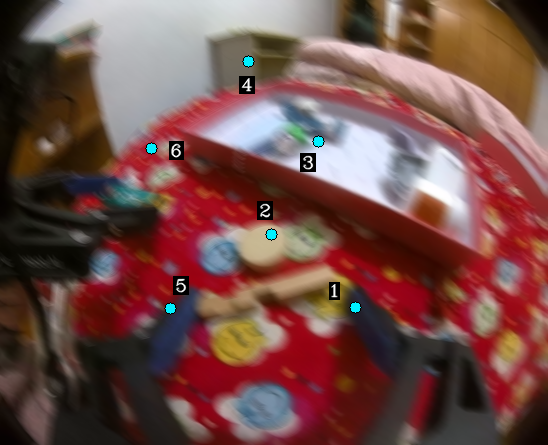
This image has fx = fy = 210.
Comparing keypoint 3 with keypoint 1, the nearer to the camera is keypoint 1.
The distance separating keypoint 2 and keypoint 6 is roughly 216 millimetres.
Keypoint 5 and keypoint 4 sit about 1501 millimetres from each other.
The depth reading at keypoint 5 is 86 millimetres.
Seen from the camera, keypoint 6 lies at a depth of 228 millimetres.
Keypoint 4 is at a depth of 1054 millimetres.
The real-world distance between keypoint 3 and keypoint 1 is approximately 169 millimetres.
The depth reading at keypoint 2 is 131 millimetres.
